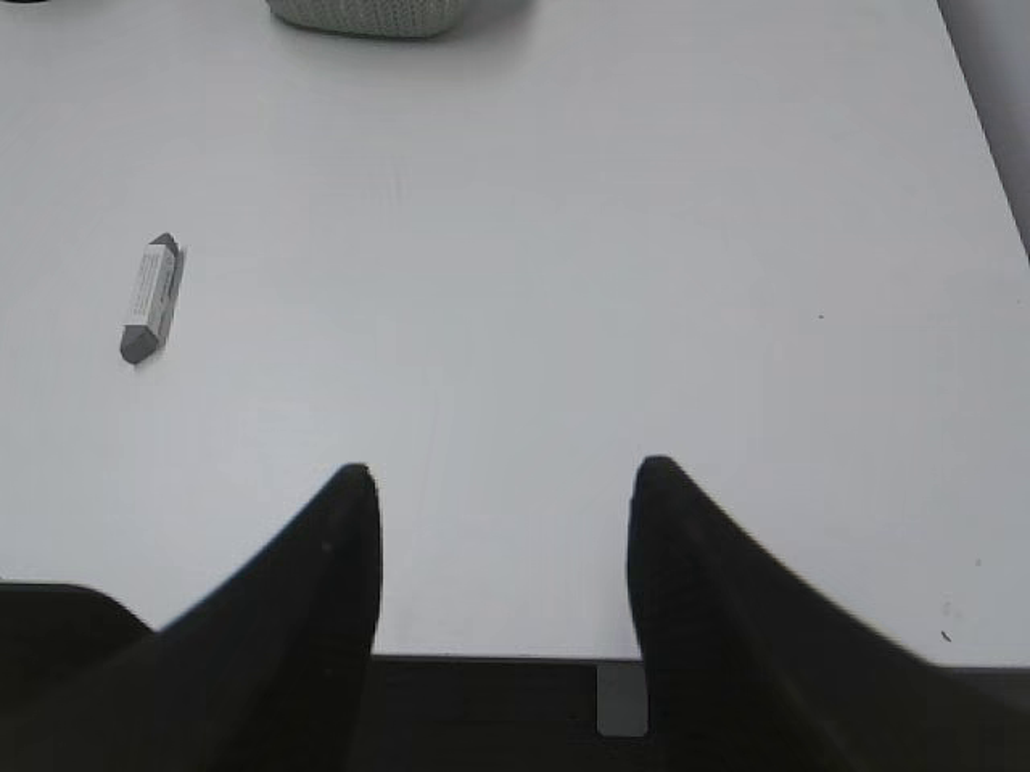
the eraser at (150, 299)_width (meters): 0.020
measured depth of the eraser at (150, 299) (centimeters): 35.9
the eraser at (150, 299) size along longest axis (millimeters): 65
